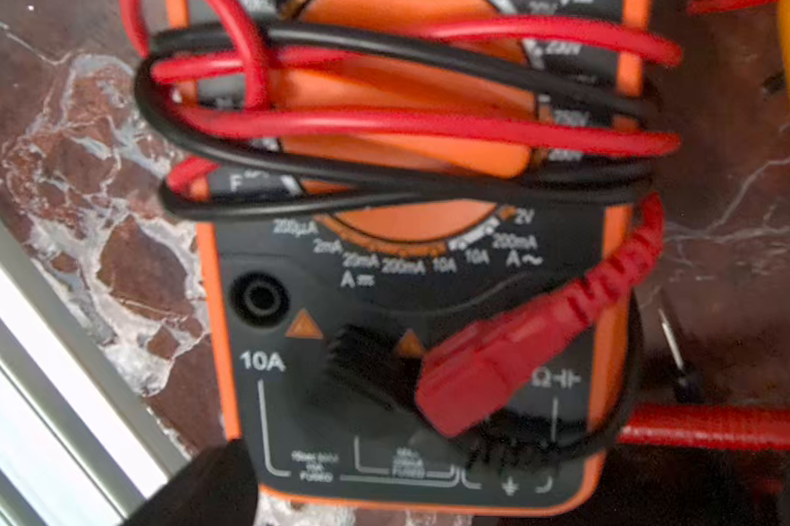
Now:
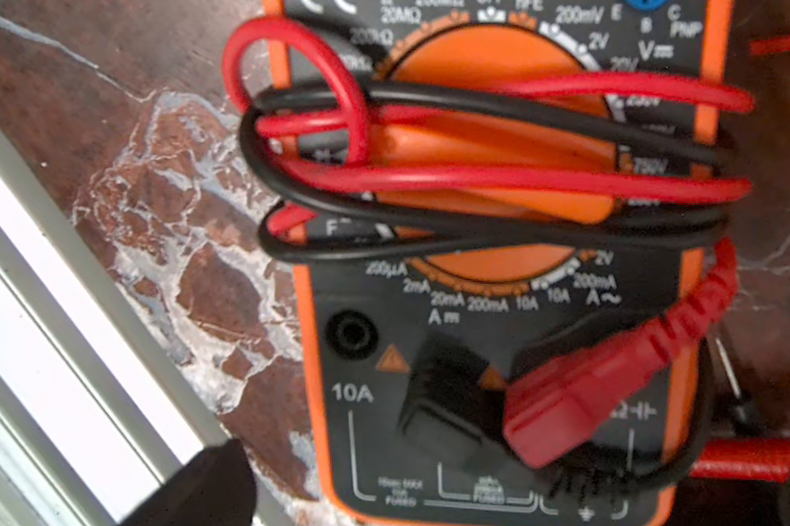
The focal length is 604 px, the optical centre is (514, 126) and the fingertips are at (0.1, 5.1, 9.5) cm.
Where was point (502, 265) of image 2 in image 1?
[417, 223]
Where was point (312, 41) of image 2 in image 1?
out of view
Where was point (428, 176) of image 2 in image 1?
[331, 121]
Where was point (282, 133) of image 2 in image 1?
[179, 78]
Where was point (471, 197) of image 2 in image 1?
[381, 147]
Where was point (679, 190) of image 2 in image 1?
[600, 142]
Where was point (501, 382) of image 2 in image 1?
[419, 349]
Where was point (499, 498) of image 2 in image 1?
[419, 472]
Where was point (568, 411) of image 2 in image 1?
[484, 377]
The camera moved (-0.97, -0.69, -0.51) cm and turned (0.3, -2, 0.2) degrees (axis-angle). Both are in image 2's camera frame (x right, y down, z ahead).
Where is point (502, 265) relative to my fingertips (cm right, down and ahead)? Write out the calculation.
In image 1: (417, 223)
Lens distortion: small
Without the rotation = (417, 223) rotated by (-0.3, 2, -0.2) degrees = (439, 226)
Shift in x = 439 − 502 = -63 px
Pixels from centre = 439 − 514 = -75 px
Depth = (focal length × move right − pixels from centre × move ahead) ÷ shift = (604 × (-0.97) − (-75) × (-0.51)) ÷ (-63) = (-585.88 − 38.25) ÷ (-63) = -624.13 ÷ (-63) = 9.9 cm
Right of the camera ≈ -0.2 cm
Down from the camera ≈ 2.1 cm
From the fingertips = (right, down, depth) − fingertips = (-0.2, 2.1, 9.9) − (0.1, 5.1, 9.5) = (-0.3, -3.0, 0.4) cm
Would closing now pinch that exact spot? no
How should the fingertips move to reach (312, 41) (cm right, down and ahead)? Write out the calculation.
In image 1: out of view, so can't triangulate
Estimated depth ≈ 9.2 cm
Right of the camera = (x − centre x) × depth ÷ focal length = (312 − 514) × 9.2 ÷ 604 = -3.1 cm
Down from the camera = (y − centre y) × depth ÷ focal length = (41 − 126) × 9.2 ÷ 604 = -1.3 cm
From the fingertips = (right, down, depth) − fingertips = (-3.1, -1.3, 9.2) − (0.1, 5.1, 9.5) = (-3.2, -6.4, -0.3) cm
Would closing now pinch that exact spot? no
